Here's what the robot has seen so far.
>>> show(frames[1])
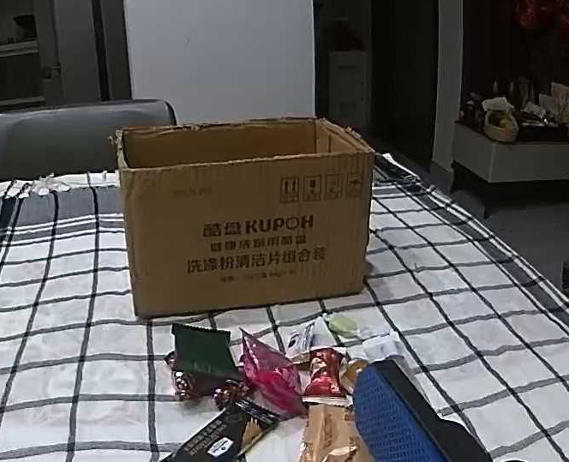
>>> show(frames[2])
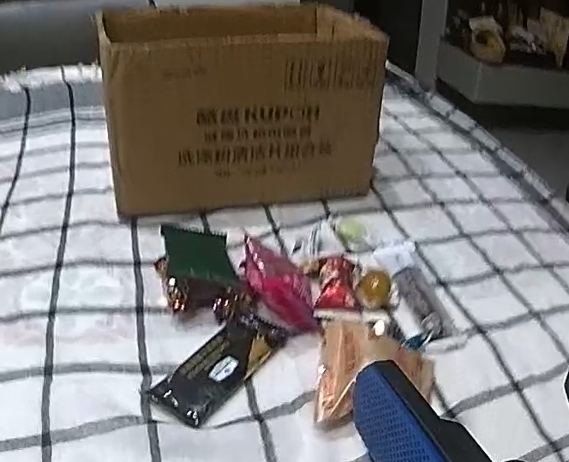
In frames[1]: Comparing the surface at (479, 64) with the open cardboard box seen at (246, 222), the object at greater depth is the surface at (479, 64).
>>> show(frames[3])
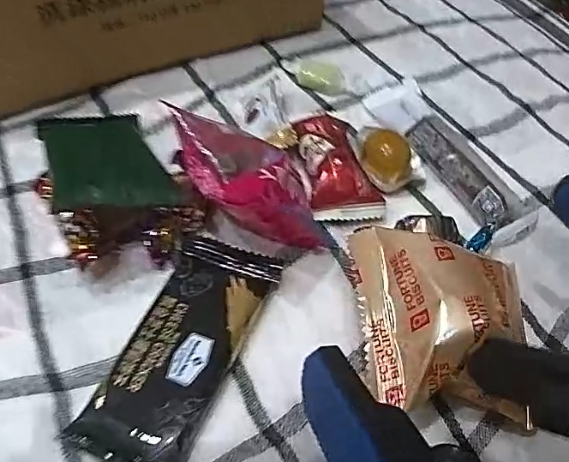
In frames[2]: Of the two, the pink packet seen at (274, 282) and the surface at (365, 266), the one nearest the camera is the pink packet seen at (274, 282).
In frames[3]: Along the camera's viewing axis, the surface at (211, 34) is 0.292 metres out.
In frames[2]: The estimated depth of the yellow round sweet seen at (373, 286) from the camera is 0.379 metres.
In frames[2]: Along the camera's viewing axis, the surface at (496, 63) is 2.294 metres out.
